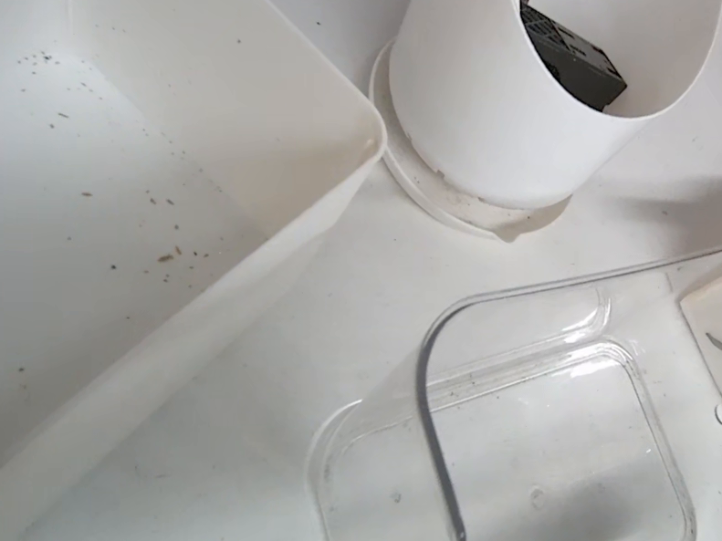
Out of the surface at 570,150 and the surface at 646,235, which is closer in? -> the surface at 570,150
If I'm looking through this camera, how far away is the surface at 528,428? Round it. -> ~27 cm
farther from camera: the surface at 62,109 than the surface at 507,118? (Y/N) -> Y
